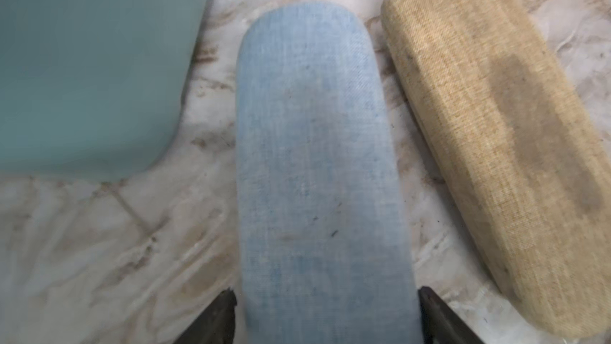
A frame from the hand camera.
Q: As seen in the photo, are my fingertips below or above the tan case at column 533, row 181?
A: Below
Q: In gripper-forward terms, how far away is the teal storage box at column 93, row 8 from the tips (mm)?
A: 9 mm
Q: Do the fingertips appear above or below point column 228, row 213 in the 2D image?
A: Below
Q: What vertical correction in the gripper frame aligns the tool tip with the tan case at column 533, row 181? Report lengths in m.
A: Up by 0.04 m
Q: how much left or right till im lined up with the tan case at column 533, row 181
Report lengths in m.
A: Right by 0.08 m
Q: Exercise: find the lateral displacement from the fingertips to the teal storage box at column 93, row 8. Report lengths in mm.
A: Left by 58 mm
